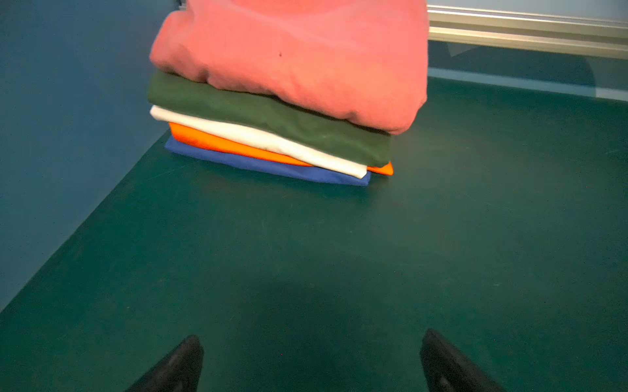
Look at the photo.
Q1. is the spot at pixel column 406, row 160 closer than 20 inches to the camera
(Y/N)
A1. Y

Q2. Tell me by how much the spot at pixel column 499, row 214 is farther from the camera than the spot at pixel column 331, row 336.
A2. 2.3 inches

Q3. Camera-to-spot at pixel column 238, row 36 range?
A3. 7.1 inches

